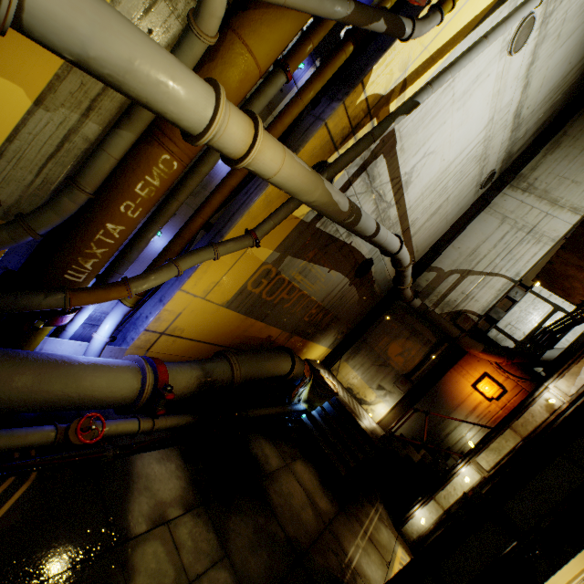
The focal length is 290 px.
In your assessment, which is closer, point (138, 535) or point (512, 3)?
point (138, 535)

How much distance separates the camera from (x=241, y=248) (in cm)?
529

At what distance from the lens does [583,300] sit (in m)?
7.67

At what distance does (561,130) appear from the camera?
1230 centimetres

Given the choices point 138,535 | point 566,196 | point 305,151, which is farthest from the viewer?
point 566,196

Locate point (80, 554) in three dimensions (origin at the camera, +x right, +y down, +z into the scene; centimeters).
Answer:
(-226, 280, 312)

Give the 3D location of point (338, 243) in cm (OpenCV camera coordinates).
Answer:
(129, -134, 802)

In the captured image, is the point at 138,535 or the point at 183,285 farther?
the point at 183,285

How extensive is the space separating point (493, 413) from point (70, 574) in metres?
12.3

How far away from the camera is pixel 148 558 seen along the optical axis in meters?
3.54

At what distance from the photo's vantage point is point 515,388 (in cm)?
1048

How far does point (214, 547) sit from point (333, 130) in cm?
708

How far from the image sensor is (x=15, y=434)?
3262 mm

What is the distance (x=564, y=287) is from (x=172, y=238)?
9.82 m

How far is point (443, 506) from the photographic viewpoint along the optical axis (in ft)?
27.4

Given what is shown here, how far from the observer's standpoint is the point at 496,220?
12359 mm

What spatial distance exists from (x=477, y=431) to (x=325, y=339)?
635cm

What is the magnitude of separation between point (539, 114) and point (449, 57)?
814cm

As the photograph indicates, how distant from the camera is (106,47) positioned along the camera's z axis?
2.07 m

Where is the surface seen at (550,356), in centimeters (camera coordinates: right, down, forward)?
(878, 218, 991)

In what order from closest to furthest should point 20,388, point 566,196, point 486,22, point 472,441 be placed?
1. point 20,388
2. point 486,22
3. point 472,441
4. point 566,196

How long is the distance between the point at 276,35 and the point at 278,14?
0.19m

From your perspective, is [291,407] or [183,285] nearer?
[183,285]
